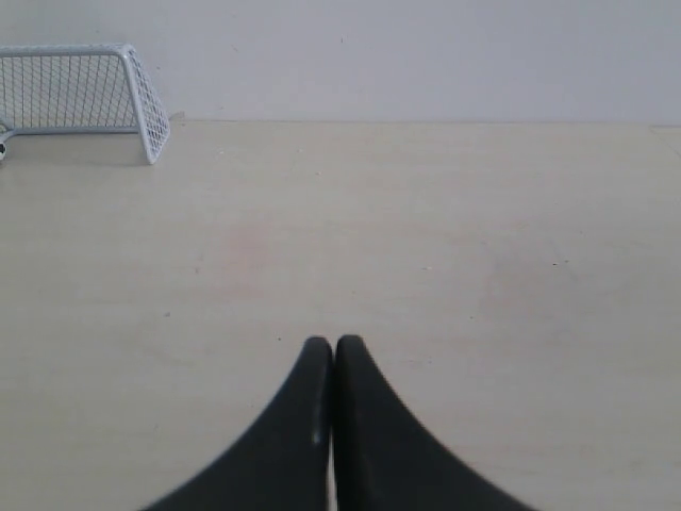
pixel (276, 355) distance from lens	35.0 cm
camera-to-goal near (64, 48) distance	50.4 cm
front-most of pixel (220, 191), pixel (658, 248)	pixel (658, 248)
